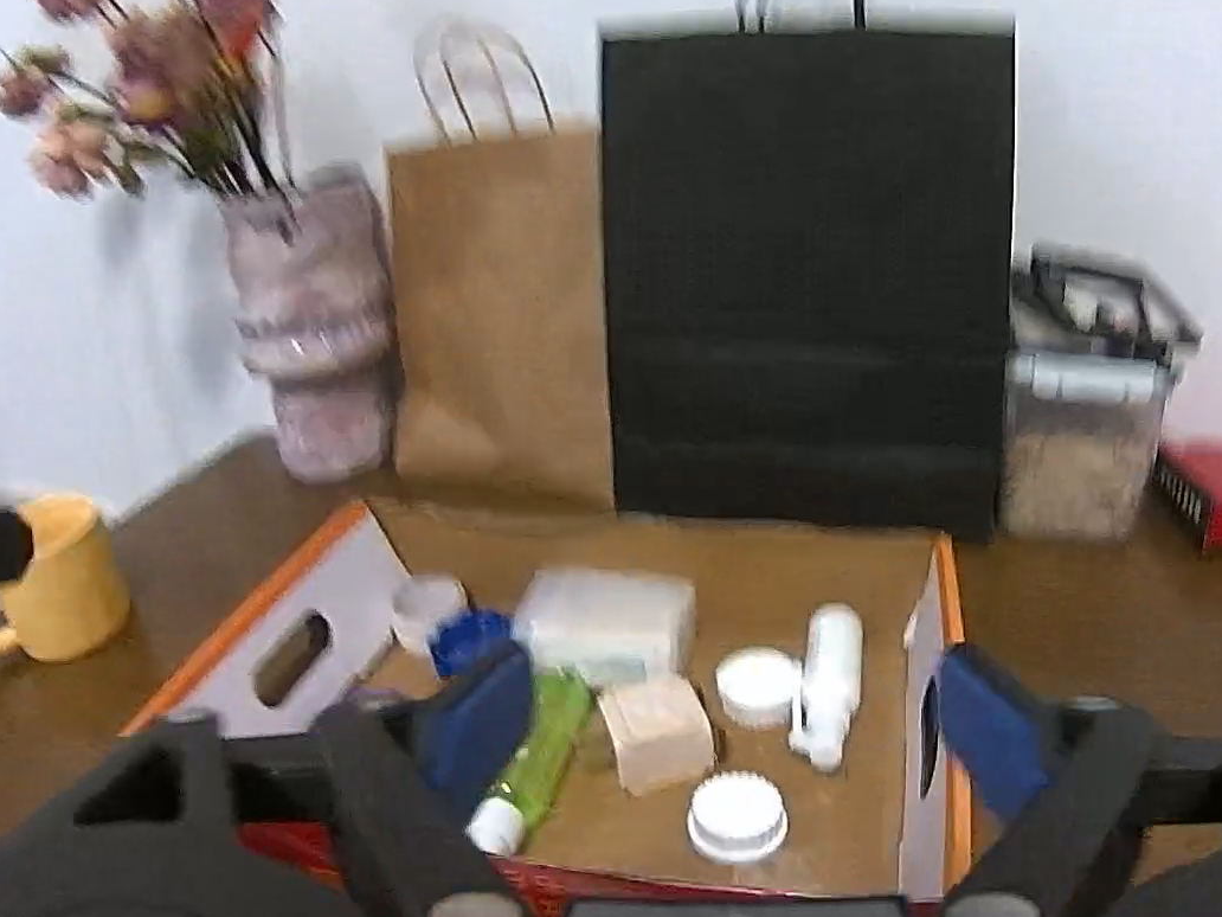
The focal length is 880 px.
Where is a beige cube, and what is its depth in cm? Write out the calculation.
Location: (661, 733)
Opposite edges: (611, 747), (709, 720)
Size in the image = √((709 - 611)² + (747 - 720)²) = 102 px
Actual size ≈ 4.4 cm
Distance from the camera = focal length × actual size / size in the image = 880 × 4.4 / 102 = 38.0 cm
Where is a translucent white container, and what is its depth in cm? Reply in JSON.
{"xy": [608, 621], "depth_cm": 43.2}
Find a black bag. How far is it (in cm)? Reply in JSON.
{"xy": [809, 271], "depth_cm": 52.1}
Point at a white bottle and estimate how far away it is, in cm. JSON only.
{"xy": [827, 680], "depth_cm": 40.6}
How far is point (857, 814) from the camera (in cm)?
35.6
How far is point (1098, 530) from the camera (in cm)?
55.2
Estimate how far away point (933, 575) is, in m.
0.429
